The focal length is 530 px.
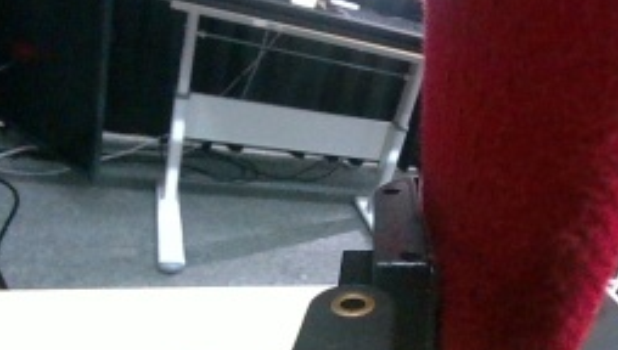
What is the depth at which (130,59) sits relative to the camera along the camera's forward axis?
6.381 ft

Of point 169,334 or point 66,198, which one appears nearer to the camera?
point 169,334

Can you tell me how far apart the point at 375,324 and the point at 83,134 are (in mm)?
1710

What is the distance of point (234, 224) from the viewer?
176.0cm

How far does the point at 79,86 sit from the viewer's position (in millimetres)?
1590

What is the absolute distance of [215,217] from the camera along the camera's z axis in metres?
1.774

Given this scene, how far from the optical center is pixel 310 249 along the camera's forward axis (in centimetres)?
172.0

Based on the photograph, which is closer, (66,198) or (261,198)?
(66,198)

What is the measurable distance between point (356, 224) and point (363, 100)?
50.9 centimetres

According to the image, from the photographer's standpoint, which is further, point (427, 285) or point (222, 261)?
point (222, 261)

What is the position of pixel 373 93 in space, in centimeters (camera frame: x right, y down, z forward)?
(26.1, -32.1, 210.0)

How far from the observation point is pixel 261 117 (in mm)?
1748

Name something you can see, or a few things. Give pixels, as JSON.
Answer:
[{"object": "white-legged desk", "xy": [271, 96]}]

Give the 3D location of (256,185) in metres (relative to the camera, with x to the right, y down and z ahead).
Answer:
(-0.189, 0.044, 2.046)

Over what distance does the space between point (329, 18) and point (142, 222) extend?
3.003 feet

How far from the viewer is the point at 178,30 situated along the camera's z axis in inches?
75.79

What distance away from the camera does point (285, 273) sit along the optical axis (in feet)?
5.127

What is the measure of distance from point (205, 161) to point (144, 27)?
52.2 cm
